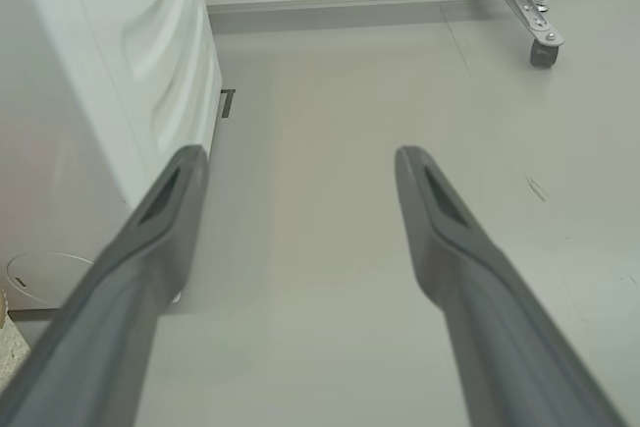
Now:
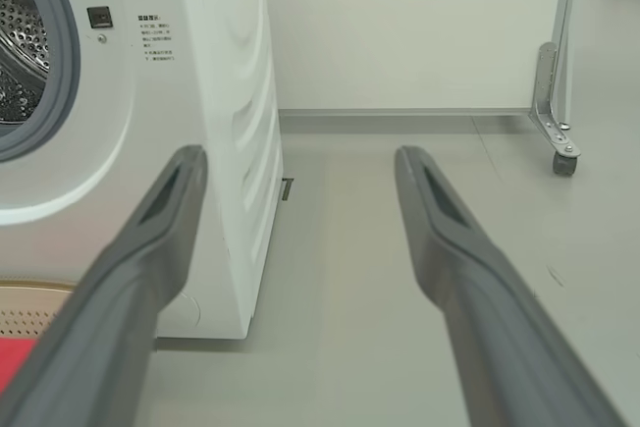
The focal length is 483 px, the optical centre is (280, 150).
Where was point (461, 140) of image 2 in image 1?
[426, 32]
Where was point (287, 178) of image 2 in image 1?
[226, 90]
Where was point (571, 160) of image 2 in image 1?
[552, 49]
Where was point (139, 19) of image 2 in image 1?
out of view
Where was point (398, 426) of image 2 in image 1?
[361, 396]
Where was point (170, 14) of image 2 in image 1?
out of view
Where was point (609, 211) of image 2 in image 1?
[593, 110]
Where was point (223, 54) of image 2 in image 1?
out of view
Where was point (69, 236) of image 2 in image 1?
out of view
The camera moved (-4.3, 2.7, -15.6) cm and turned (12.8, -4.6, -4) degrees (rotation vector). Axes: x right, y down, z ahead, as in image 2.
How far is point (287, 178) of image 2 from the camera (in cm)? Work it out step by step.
Match in image 1: (226, 90)
Lens distortion: small
Corrected for the turn = (226, 90) rotated by (-12.8, 4.6, 4) degrees = (266, 196)
Parallax in x = 266 - 287 = -21 px
Pixels from centre = 266 - 280 = -14 px
Depth = (focal length · move right - pixels from centre · move ahead) / parallax = (483 · (-4.3) - (-14) · (-15.6)) / (-21) = (-2076.9 - 218.4) / (-21) = -2295.3 / (-21) = 109.3 cm
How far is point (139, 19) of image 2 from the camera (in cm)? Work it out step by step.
Match in image 1: out of view, so can't triangulate
Depth by eye ≈ 45.6 cm
